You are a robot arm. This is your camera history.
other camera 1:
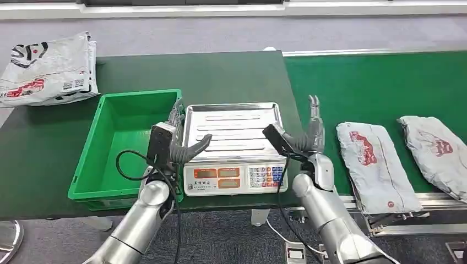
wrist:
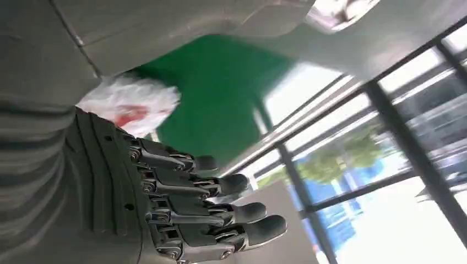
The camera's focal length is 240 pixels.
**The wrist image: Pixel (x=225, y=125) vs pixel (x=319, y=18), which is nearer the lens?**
pixel (x=319, y=18)

